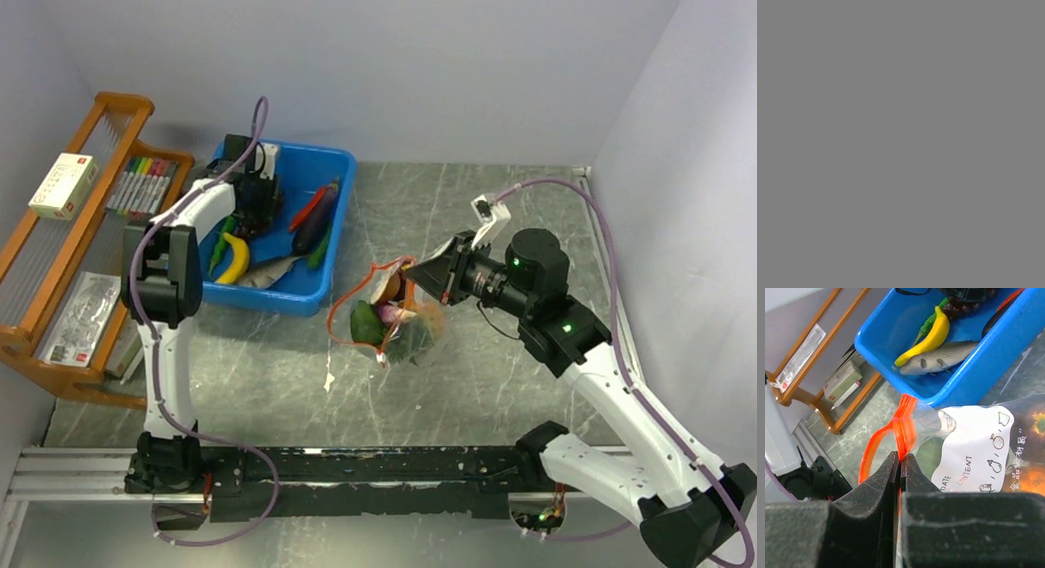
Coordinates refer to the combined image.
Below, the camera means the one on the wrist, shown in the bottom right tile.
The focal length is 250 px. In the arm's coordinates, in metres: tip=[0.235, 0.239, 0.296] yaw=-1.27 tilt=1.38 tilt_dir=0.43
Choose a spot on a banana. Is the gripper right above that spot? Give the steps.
Banana: pixel (930, 337)
Where the gripper would land: (1020, 515)
Gap right in the image ≈ -0.105 m
Gap up in the image ≈ 0.366 m
Image right, in the arm's axes = (cos(yaw), sin(yaw)) = (cos(-1.27), sin(-1.27)) = (0.296, -0.955)
Image up, in the arm's axes = (-sin(yaw), cos(yaw)) = (0.955, 0.296)
Move = gap right * image right + gap up * image up = -0.105 * (0.296, -0.955) + 0.366 * (0.955, 0.296) = (0.318, 0.209) m
New position = tip + move = (0.235, 0.239) + (0.318, 0.209) = (0.553, 0.448) m
Length of the move = sqrt(0.318^2 + 0.209^2) = 0.381 m
Lined up (within 0.02 m)? 0.381 >= 0.02, so no
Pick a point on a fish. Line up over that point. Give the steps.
Fish: pixel (946, 354)
Where the gripper would land: (1020, 515)
Gap right in the image ≈ -0.076 m
Gap up in the image ≈ 0.306 m
Image right, in the arm's axes = (cos(yaw), sin(yaw)) = (cos(-1.27), sin(-1.27)) = (0.296, -0.955)
Image up, in the arm's axes = (-sin(yaw), cos(yaw)) = (0.955, 0.296)
Move = gap right * image right + gap up * image up = -0.076 * (0.296, -0.955) + 0.306 * (0.955, 0.296) = (0.270, 0.163) m
New position = tip + move = (0.235, 0.239) + (0.270, 0.163) = (0.505, 0.402) m
Length of the move = sqrt(0.270^2 + 0.163^2) = 0.315 m
Lined up before moving (within 0.02 m)? 0.315 >= 0.02, so no
